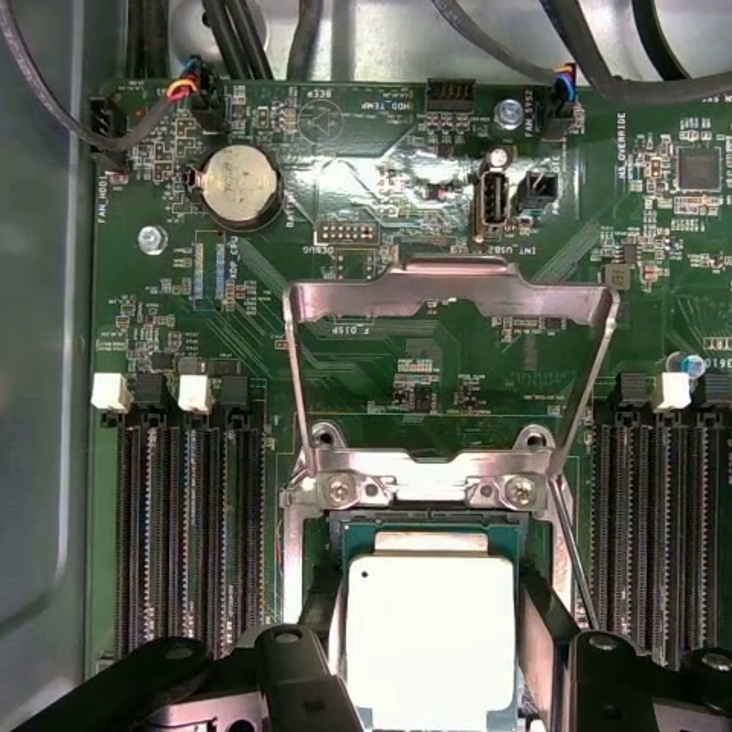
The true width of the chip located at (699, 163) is 0.012 meters.
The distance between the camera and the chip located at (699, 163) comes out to 0.162 meters.
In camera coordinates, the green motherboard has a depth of 0.162 meters.
